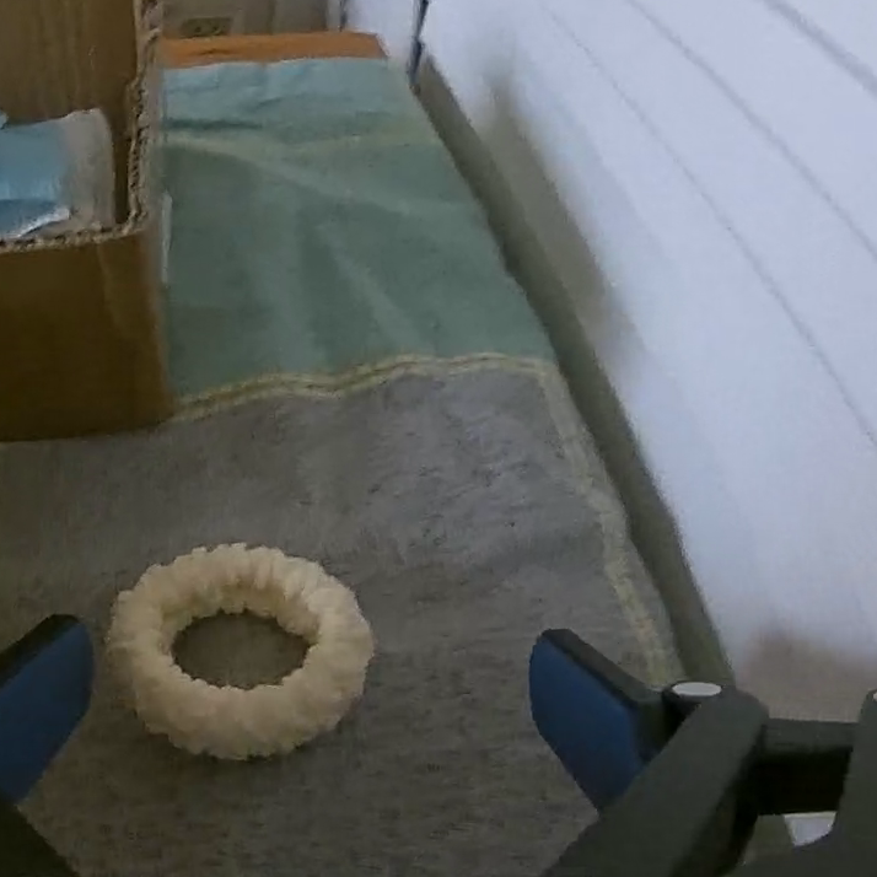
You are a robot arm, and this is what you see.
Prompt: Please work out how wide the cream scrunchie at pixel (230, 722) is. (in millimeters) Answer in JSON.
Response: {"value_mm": 44}

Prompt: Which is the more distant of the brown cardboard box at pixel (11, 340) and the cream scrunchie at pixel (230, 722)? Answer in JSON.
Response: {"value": "brown cardboard box"}

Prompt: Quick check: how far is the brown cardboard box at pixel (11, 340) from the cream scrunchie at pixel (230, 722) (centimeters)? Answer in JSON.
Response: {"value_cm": 9.5}

